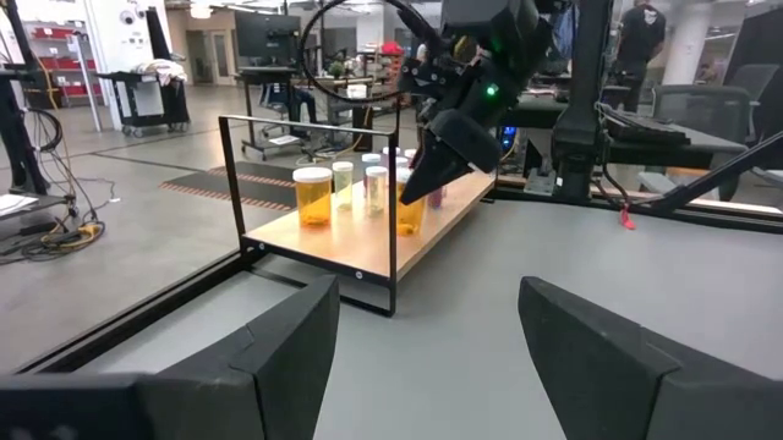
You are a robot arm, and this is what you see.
Compared with the fingertips, the wooden shelf board at (x=349, y=243) sits off to the side by 6.2 cm left.
The distance between the lens and the white cap at (x=311, y=175) is 46.8 cm.
Along the tool axis, the wooden shelf board at (x=349, y=243) sits beyond the tool tip by 31.2 cm.
I need to move sideways to line up with the white cap at (x=311, y=175), and the move is 11.0 cm left.
